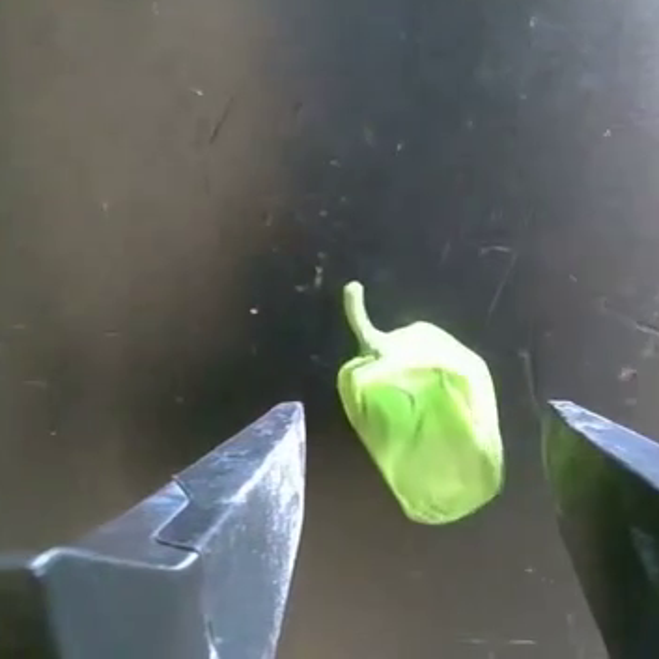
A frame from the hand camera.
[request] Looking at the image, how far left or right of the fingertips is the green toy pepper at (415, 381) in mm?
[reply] Left by 4mm.
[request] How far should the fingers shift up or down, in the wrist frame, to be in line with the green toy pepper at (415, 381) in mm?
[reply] Up by 7mm.
